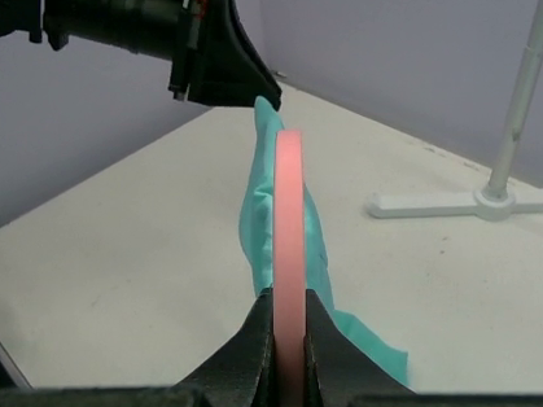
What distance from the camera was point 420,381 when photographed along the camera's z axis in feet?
1.824

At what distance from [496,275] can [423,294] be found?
4.11 inches

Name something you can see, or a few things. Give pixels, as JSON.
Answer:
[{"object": "thin pink plastic hanger", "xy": [289, 210]}]

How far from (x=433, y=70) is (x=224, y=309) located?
531 millimetres

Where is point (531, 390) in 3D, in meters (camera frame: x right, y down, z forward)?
(0.284, 0.204, 0.530)

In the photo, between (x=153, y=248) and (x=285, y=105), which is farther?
(x=285, y=105)

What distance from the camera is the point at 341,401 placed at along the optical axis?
0.231 ft

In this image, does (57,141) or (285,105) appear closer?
(57,141)

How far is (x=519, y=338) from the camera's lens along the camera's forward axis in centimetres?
58.1

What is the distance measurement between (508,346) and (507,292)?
0.082 m

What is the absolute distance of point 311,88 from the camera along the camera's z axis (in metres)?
1.112

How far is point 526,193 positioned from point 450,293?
8.61 inches

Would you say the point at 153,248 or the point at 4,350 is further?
the point at 153,248

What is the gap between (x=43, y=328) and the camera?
26.61 inches

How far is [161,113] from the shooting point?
103.0cm

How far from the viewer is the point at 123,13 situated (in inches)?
16.26

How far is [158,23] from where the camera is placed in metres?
0.417

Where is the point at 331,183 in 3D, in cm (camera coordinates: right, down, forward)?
(9.8, -3.2, 83.4)
